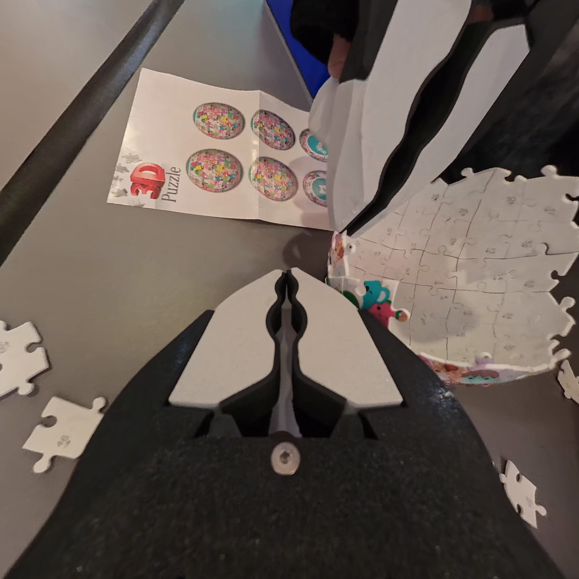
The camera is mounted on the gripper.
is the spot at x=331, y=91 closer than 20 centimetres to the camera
yes
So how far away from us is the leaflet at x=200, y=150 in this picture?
20.7 centimetres
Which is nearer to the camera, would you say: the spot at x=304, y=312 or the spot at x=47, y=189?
the spot at x=304, y=312
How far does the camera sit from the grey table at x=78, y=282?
14.9 centimetres
